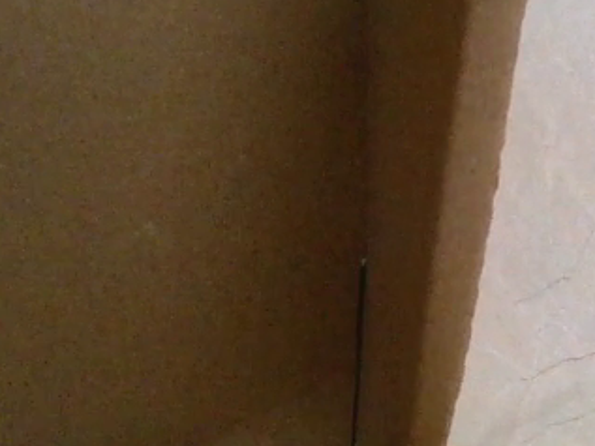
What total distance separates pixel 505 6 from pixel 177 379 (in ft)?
0.22

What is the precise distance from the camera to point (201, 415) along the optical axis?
106 mm

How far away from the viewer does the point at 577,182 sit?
0.416 feet

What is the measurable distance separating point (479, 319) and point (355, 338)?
25 mm

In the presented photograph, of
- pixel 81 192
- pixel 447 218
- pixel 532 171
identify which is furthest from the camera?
pixel 532 171

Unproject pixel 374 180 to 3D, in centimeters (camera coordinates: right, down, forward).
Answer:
(1.1, -0.6, 10.1)

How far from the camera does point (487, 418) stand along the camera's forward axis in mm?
130

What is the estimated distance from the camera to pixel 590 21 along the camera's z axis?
0.12 metres

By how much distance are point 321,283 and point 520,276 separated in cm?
3.9

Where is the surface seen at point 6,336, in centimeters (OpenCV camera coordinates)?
(-3.5, 1.4, 9.4)

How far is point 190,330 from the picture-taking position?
103mm

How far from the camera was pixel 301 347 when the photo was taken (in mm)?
110

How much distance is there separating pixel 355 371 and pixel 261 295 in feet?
0.07

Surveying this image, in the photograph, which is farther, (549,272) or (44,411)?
(549,272)

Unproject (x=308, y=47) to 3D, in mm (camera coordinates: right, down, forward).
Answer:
(2, -24, 100)

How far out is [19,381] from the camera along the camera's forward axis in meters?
0.10

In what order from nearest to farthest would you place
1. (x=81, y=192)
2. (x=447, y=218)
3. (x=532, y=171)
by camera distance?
1. (x=447, y=218)
2. (x=81, y=192)
3. (x=532, y=171)

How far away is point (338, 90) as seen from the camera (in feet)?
0.34

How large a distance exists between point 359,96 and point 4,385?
0.194 feet

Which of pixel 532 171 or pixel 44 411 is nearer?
pixel 44 411

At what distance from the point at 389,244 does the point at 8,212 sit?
0.05m

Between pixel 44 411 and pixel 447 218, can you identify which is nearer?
pixel 447 218

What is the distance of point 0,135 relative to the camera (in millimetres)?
90
